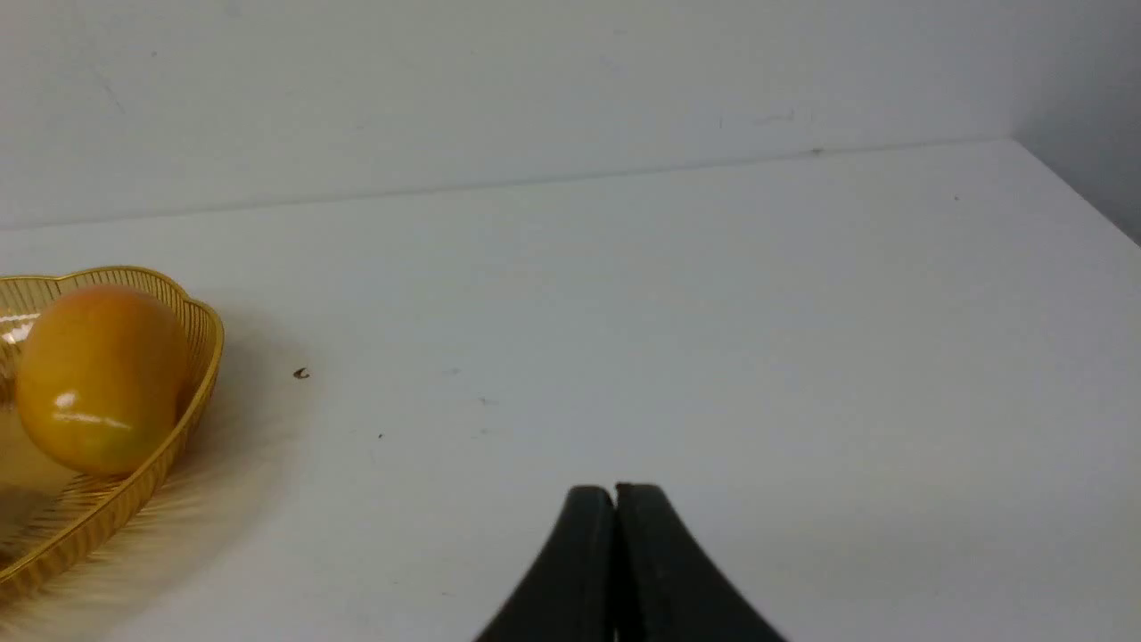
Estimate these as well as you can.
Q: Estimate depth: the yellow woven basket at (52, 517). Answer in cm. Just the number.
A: 35.0
